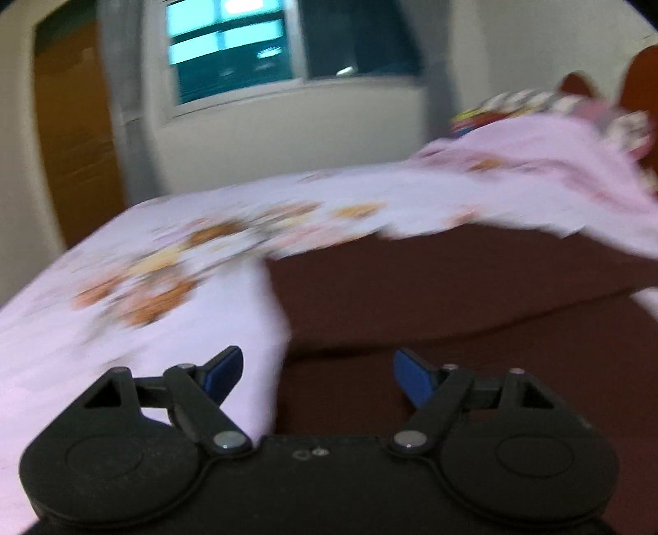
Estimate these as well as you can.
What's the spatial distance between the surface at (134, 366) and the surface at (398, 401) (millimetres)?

around 239 mm

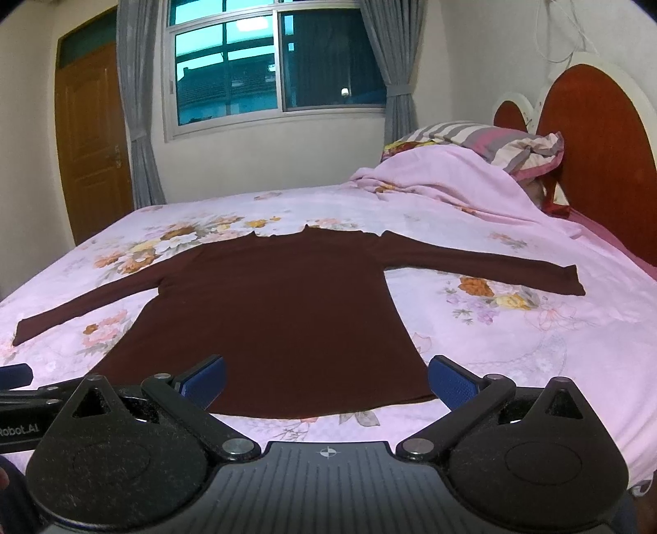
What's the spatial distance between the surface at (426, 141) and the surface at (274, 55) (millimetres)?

around 1436 mm

